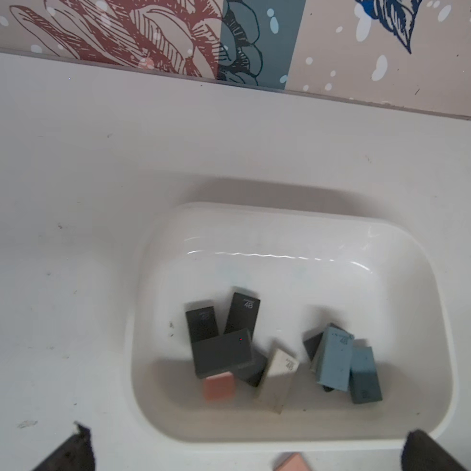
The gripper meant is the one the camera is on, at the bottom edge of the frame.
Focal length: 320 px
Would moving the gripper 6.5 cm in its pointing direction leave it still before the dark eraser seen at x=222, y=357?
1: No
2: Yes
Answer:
2
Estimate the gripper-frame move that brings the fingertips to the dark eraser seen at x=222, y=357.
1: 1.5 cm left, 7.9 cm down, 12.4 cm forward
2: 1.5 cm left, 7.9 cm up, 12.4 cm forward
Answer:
1
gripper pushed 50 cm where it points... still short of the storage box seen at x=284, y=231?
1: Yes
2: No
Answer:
2
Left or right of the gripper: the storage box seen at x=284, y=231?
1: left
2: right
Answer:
2
